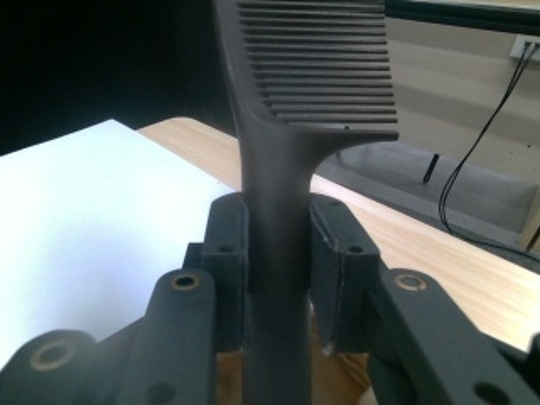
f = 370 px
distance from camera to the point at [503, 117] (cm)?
From where the picture was taken, the point at [503, 117] is about 114 cm away.

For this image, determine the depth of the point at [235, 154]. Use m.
The camera sees the point at [235, 154] at a depth of 0.42 m.

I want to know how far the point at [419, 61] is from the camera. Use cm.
In this image, the depth of the point at [419, 61] is roughly 122 cm.

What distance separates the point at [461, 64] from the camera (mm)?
The point at [461, 64] lies at roughly 1138 mm from the camera.

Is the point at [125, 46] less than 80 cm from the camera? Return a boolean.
false

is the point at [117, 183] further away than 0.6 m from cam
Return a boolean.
false

